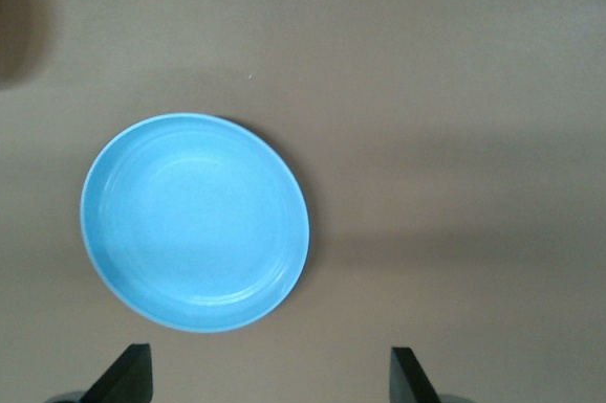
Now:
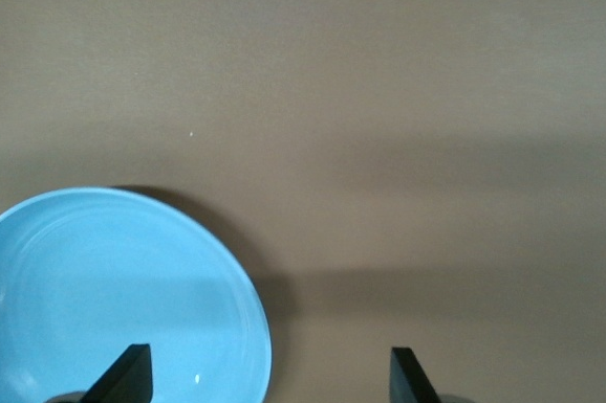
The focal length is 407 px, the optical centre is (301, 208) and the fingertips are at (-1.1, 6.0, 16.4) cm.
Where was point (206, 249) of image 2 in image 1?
[265, 164]
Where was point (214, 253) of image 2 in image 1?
[271, 167]
